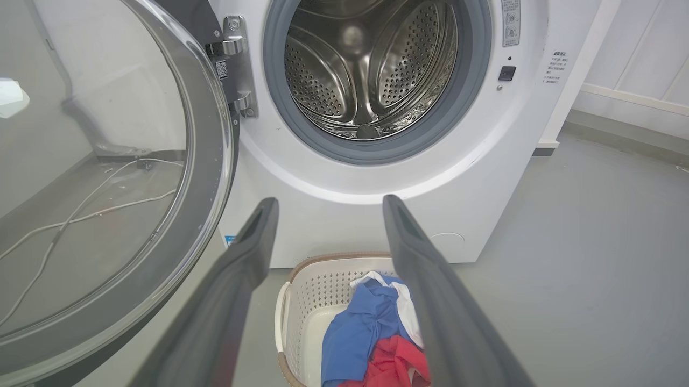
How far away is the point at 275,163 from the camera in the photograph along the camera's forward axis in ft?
1.577

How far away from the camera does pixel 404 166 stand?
49.9 centimetres

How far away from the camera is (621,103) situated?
1363mm

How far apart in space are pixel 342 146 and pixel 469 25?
26.6cm

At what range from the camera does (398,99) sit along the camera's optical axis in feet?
2.590

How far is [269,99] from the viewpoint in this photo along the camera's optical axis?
1.367 feet

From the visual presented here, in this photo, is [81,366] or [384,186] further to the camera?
[384,186]

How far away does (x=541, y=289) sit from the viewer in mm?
633

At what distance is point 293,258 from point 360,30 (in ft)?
2.003

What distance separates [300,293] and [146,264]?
30.0cm

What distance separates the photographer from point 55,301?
22.3cm

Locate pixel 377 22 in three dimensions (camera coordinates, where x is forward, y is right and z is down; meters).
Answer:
(0.677, 0.090, -0.430)

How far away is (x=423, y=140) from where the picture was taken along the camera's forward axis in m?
0.468

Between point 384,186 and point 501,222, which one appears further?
point 501,222

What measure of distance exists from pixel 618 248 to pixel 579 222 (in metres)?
0.121

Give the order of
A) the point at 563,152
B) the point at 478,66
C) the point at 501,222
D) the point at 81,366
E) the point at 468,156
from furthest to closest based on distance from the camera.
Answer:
the point at 563,152
the point at 501,222
the point at 468,156
the point at 478,66
the point at 81,366

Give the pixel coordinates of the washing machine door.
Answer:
[96,177]

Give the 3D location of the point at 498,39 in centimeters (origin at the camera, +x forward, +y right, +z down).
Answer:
(37.8, 22.9, -21.8)
